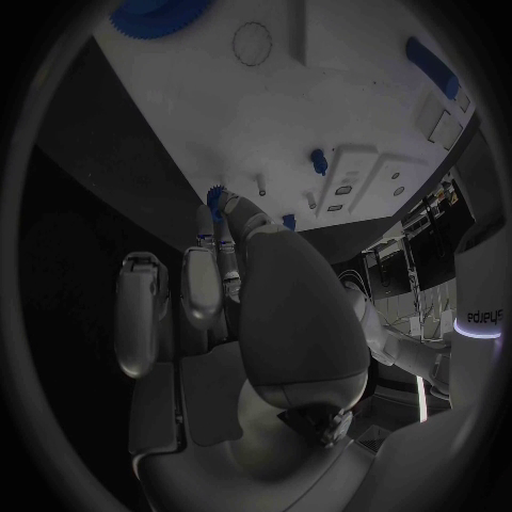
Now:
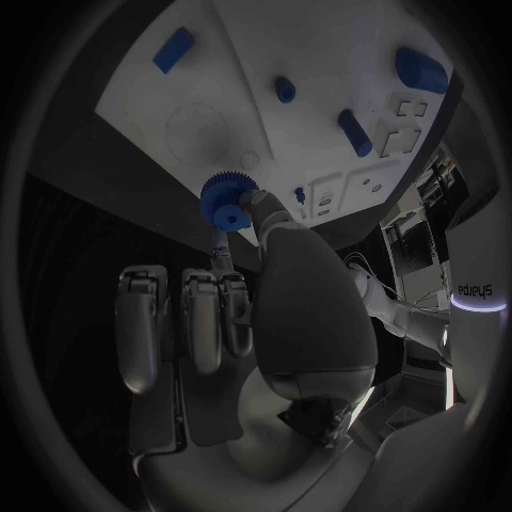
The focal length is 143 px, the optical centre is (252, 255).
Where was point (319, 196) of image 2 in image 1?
[340, 177]
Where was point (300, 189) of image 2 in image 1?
[319, 152]
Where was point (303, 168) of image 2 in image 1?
[337, 111]
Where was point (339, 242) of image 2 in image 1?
[330, 257]
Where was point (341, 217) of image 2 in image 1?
[347, 223]
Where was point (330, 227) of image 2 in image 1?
[329, 235]
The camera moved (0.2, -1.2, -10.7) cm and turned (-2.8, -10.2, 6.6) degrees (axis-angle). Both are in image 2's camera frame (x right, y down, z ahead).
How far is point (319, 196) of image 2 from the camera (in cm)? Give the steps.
Same point in image 1: (340, 177)
Lens distortion: too large to triangulate
Depth ≈ 22.4 cm
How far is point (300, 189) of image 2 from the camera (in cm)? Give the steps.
Same point in image 1: (319, 152)
Lens distortion: too large to triangulate
Depth ≈ 20.7 cm
